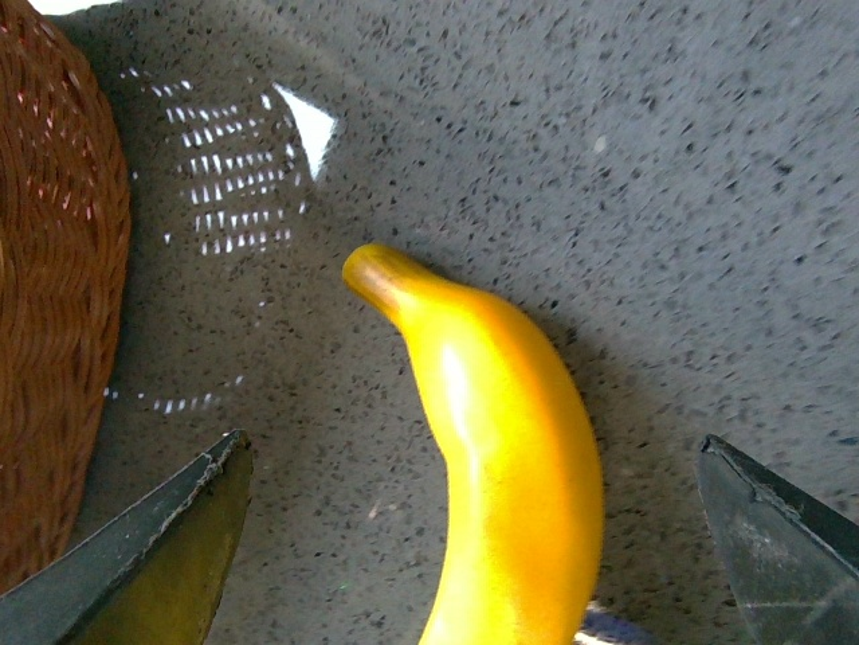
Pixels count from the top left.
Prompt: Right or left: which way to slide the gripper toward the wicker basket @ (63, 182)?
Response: Left.

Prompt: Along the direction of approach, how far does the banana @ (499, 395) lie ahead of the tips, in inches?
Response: 0.9 in.

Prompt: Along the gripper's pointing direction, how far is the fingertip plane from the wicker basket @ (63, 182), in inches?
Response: 3.2 in.

